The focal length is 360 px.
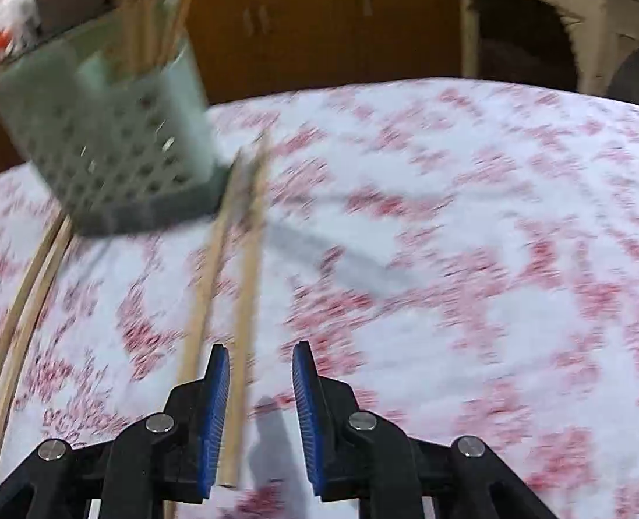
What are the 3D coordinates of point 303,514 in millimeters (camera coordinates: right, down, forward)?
(-2, 100, 115)

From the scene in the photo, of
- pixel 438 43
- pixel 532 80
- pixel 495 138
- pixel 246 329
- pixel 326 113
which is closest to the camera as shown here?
pixel 246 329

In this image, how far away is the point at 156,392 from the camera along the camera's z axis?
153mm

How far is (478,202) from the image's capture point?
0.22 metres

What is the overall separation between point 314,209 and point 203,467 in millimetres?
180

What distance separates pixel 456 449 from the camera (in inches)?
2.78

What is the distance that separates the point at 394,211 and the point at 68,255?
23.8cm

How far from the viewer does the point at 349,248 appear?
20.4 cm

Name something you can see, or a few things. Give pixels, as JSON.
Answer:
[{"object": "pale side table", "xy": [612, 31]}]

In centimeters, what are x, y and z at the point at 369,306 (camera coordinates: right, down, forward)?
(2.5, 2.3, 17.7)

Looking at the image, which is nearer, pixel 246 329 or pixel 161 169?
pixel 246 329

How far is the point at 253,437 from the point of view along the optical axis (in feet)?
0.45

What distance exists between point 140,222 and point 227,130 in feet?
0.44

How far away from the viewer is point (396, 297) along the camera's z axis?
179 millimetres

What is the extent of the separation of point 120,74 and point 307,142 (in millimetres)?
160

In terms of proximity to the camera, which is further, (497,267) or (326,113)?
(326,113)

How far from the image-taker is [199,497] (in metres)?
0.06

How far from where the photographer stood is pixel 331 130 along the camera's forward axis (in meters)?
0.29
